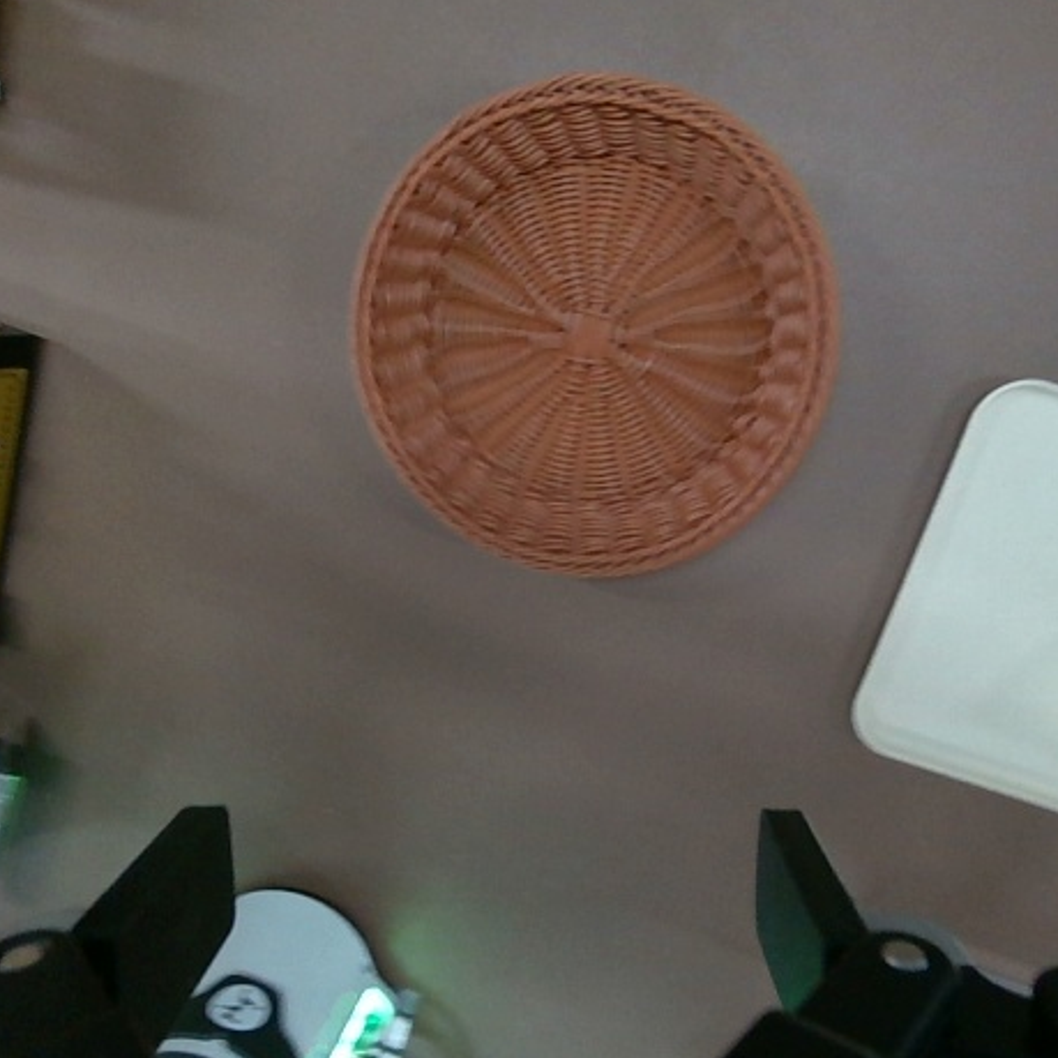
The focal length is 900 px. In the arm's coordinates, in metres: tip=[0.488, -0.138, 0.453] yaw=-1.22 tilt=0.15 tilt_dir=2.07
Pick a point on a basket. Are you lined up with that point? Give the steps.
Basket: at (595, 314)
Where the gripper would land: (642, 491)
Offset right in the picture ~ -0.030 m
Offset up in the picture ~ 0.113 m
Picture right, in the arm's axes = (cos(yaw), sin(yaw)) = (cos(-1.22), sin(-1.22)) = (0.344, -0.939)
Picture up, in the arm's axes = (-sin(yaw), cos(yaw)) = (0.939, 0.344)
Move = offset right * picture right + offset up * picture up = -0.030 * (0.344, -0.939) + 0.113 * (0.939, 0.344) = (0.096, 0.067) m
Target = tip + move = (0.488, -0.138) + (0.096, 0.067) = (0.584, -0.071) m
Distance to move = sqrt(0.096**2 + 0.067**2) = 0.117 m
Lined up (within 0.02 m)? 0.117 >= 0.02, so no
